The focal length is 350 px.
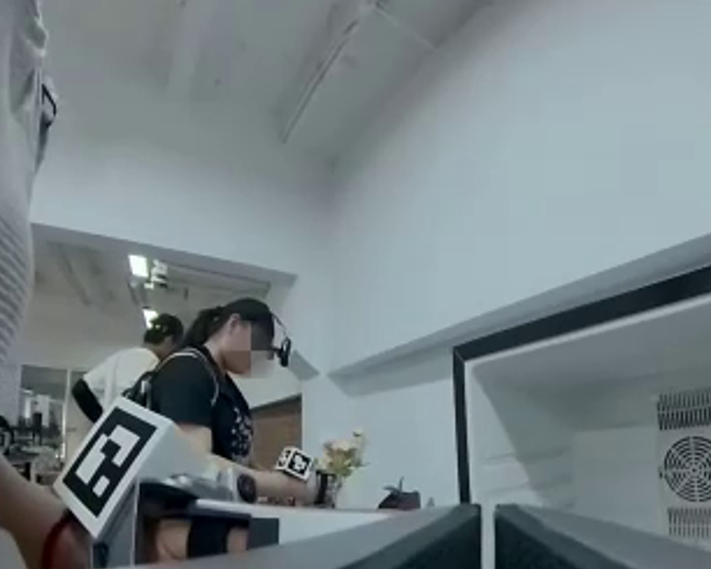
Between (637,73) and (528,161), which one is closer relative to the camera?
(637,73)

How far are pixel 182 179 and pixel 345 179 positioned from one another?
1030 mm

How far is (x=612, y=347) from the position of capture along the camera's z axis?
263mm

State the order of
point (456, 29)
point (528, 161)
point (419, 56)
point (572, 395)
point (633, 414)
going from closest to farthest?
point (633, 414) < point (572, 395) < point (528, 161) < point (456, 29) < point (419, 56)

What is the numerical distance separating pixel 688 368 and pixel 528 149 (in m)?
0.955

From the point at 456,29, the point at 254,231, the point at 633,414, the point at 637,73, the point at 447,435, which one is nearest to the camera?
the point at 633,414

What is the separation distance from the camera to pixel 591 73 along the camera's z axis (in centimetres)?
87.5

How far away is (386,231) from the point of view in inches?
70.22

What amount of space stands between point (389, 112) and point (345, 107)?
1.109ft

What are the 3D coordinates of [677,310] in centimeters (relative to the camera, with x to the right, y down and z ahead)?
(22.4, 1.1, 18.1)

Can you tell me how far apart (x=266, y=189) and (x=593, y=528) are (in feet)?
8.520

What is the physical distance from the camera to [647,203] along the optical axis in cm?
64.8

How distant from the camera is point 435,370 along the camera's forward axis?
1.409 metres

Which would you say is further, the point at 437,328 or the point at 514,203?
the point at 437,328

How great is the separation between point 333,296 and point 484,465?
6.305 feet

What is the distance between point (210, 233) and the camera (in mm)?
2228

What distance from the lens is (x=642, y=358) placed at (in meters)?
0.281

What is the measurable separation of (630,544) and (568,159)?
1.095 meters

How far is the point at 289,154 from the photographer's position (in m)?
2.635

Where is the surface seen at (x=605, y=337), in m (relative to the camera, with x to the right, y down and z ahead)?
(0.207, 0.041, 0.244)

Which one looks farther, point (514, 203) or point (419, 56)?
point (419, 56)

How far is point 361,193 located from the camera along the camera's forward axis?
217.9 cm

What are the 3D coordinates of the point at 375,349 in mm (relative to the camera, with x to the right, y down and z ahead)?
(85, 301, 1655)
